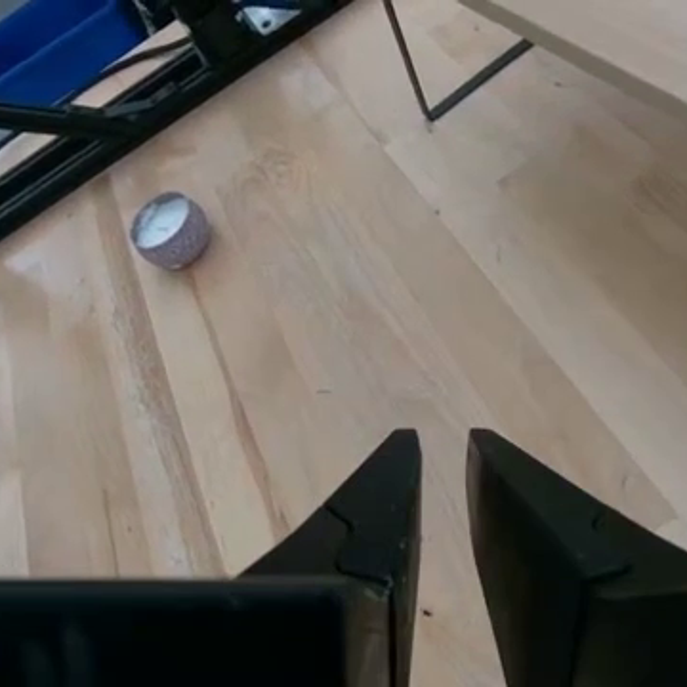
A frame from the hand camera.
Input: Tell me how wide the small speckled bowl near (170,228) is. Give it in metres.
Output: 0.060
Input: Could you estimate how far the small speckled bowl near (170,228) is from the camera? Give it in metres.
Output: 0.494
